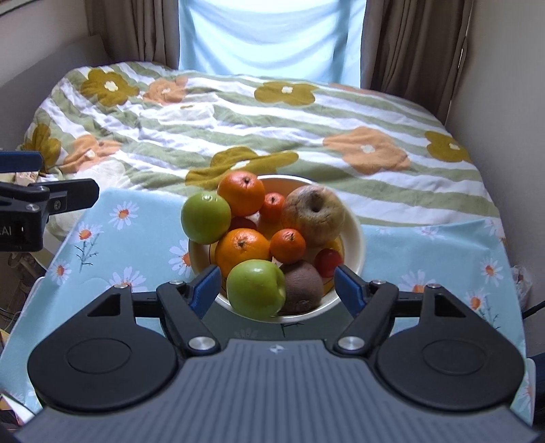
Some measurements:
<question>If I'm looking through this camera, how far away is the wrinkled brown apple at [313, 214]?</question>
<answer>27.0 cm</answer>
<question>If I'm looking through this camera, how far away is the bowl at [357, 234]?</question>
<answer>28.6 cm</answer>
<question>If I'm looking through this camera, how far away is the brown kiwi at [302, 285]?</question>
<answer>22.8 cm</answer>
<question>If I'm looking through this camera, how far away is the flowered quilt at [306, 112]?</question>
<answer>90.8 cm</answer>
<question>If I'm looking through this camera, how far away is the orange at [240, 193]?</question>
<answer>28.5 cm</answer>
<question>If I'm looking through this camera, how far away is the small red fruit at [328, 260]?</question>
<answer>26.8 cm</answer>
